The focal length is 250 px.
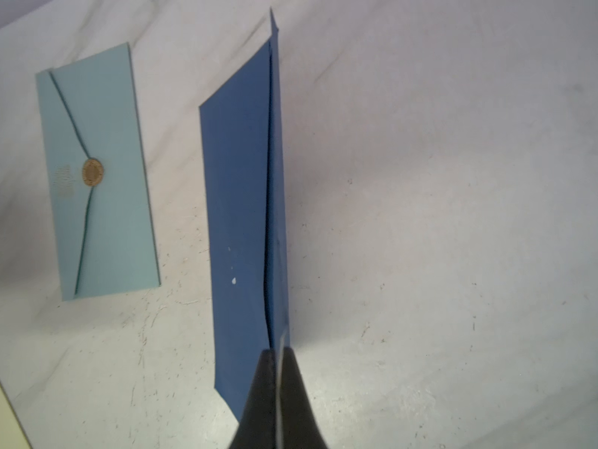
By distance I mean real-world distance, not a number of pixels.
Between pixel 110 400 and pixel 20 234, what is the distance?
19.0 centimetres

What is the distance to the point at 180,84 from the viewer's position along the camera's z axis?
0.727ft

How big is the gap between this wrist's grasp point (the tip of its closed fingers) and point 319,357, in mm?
126

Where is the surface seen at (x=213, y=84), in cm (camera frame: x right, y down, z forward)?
(-7.8, -11.8, 21.8)

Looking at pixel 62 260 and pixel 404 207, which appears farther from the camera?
pixel 62 260

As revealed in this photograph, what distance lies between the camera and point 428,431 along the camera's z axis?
20.0cm

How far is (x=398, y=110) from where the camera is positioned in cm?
20.1

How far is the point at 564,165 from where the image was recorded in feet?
0.627

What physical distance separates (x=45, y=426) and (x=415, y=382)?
360 millimetres

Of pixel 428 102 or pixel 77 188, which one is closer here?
pixel 428 102

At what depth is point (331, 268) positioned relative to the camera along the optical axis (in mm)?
207

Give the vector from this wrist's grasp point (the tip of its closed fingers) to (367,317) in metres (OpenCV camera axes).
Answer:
(0.062, 0.019, 0.109)

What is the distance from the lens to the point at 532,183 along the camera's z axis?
7.60 inches

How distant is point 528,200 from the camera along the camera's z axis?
0.193 m

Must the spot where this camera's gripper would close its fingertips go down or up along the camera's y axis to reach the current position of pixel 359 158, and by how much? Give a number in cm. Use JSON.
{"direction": "up", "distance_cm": 9.8}

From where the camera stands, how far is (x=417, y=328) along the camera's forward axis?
0.659ft

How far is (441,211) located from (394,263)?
49 mm

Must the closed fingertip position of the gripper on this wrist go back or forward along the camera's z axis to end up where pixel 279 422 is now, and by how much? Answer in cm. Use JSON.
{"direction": "back", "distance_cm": 3.1}

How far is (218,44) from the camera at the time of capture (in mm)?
217

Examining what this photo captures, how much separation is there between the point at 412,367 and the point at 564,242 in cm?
13.1

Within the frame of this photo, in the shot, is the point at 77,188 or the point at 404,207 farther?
the point at 77,188

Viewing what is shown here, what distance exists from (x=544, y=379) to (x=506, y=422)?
38 millimetres

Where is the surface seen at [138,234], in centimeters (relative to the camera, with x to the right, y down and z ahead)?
(-15.3, 0.9, 22.5)

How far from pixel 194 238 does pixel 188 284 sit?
3.9cm

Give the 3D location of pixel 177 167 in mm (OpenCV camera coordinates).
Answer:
(-113, -50, 222)
